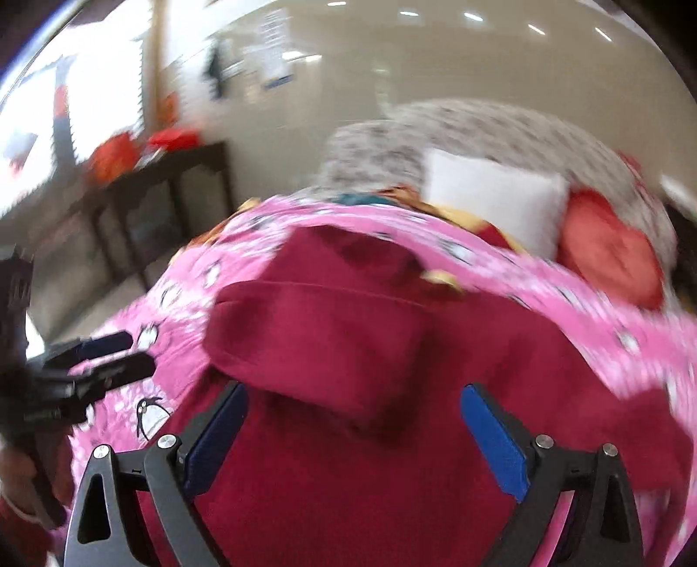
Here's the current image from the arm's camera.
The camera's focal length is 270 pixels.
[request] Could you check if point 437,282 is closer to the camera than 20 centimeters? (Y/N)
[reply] N
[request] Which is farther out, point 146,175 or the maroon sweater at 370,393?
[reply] point 146,175
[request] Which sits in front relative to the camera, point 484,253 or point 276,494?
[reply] point 276,494
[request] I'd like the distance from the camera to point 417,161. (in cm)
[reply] ~72.0 centimeters
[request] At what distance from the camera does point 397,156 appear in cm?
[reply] ~74.2 centimeters
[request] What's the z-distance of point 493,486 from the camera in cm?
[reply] ~13.3 centimeters
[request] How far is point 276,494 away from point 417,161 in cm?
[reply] ~85.5 centimeters
